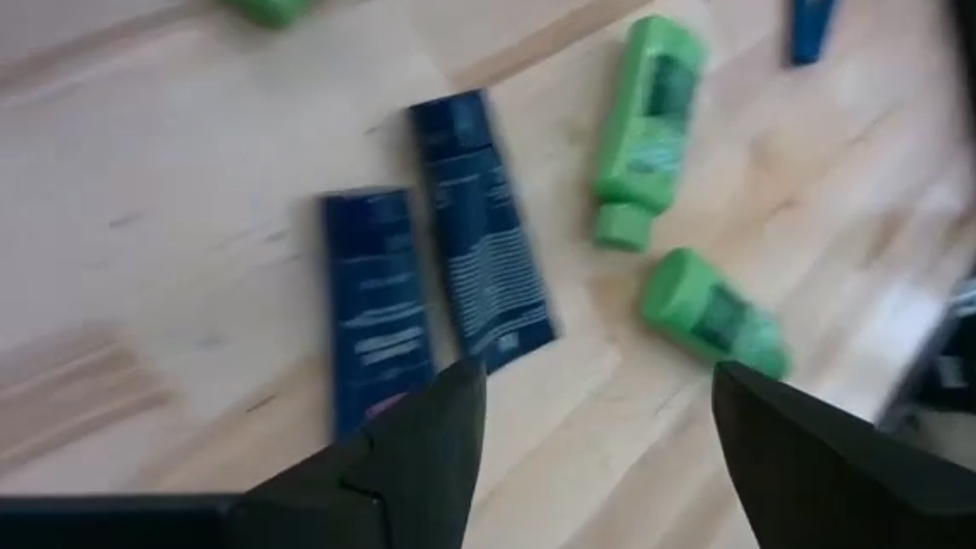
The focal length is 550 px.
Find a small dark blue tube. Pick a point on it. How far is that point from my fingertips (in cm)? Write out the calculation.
Where the fingertips would meet: at (602, 380), depth ≈ 11.0 cm
Small dark blue tube: at (381, 358), depth ≈ 17.6 cm
Forward = object depth − fingertip depth = 17.6 − 11.0 = 6.6 cm
Right of the fingertips ≈ -6.4 cm
Down from the fingertips ≈ 0.5 cm
Straight-line distance = √(forward² + right² + down²) = √(6.6² + (-6.4)² + 0.5²) = 9.2 cm
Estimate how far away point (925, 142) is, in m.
0.432
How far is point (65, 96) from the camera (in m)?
0.143
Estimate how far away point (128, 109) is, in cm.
15.0
